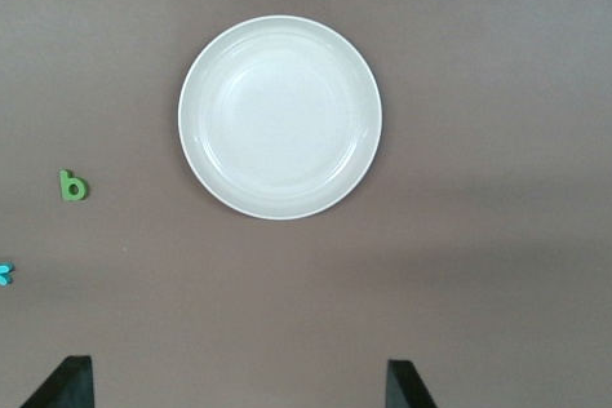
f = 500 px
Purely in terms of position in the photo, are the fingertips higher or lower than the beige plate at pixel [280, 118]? Lower
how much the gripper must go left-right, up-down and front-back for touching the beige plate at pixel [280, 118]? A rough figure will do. Right: 18 millimetres, up: 91 millimetres and forward: 354 millimetres
